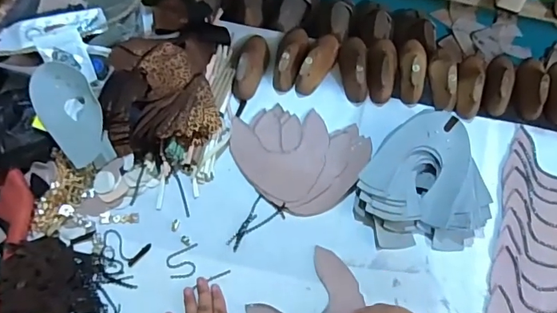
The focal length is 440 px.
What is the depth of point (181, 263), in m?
0.667
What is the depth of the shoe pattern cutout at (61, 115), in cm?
67.5
